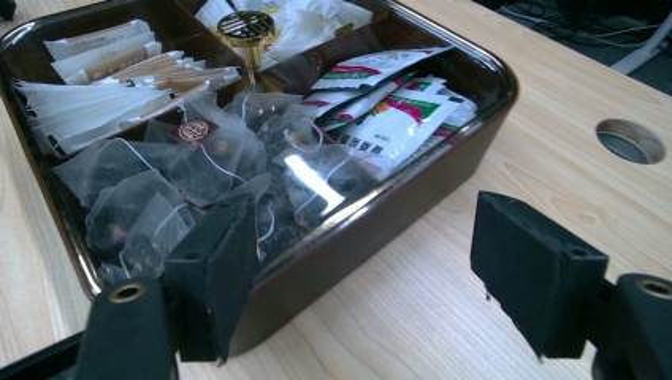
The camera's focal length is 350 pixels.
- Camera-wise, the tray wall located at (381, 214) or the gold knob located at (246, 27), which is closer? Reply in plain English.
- Of the tray wall located at (381, 214) and the gold knob located at (246, 27), nearest the camera position is the tray wall.
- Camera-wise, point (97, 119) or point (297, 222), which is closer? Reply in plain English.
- Of point (97, 119) and point (297, 222), nearest the camera position is point (297, 222).
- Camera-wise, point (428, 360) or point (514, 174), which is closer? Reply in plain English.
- Of point (428, 360) and point (514, 174), nearest the camera position is point (428, 360).
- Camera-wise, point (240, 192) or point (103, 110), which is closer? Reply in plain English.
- Of point (240, 192) and point (103, 110), nearest the camera position is point (240, 192).
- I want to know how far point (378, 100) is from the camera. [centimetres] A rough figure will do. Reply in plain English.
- Point (378, 100) lies at roughly 22 cm from the camera.
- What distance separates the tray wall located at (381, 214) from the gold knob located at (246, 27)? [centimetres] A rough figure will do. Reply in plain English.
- Measured point to point, the tray wall located at (381, 214) and the gold knob located at (246, 27) are 13 cm apart.
